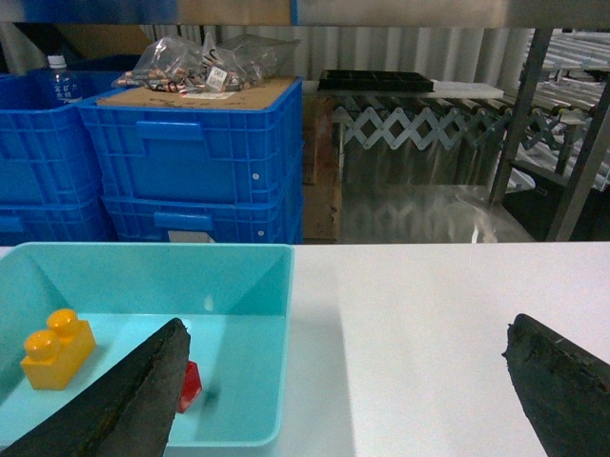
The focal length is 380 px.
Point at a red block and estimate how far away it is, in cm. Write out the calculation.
Location: (192, 387)
Endpoints: (187, 409), (197, 366)
Apparent size = sqrt((197 - 187)^2 + (409 - 366)^2) = 44 px
Actual size ≈ 4.3 cm
Depth = focal length * actual size / apparent size = 380 * 4.3 / 44 = 37.1 cm
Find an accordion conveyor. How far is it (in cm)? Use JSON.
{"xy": [410, 129], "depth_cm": 151.2}
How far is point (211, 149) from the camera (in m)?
0.613
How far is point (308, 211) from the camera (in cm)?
112.2
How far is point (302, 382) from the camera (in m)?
0.399
